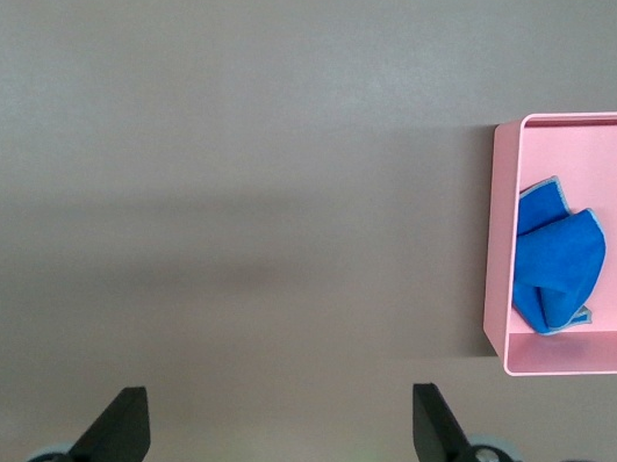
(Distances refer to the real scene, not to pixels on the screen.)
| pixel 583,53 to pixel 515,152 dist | 7.3 inches. |
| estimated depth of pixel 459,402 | 27.0 inches. |
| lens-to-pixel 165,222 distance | 25.0 inches. |
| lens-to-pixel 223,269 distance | 25.5 inches. |
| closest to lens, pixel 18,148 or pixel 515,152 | Pixel 515,152. |
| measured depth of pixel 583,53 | 22.6 inches. |
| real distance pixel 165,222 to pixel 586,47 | 23.9 inches. |
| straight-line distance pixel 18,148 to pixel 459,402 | 29.2 inches. |
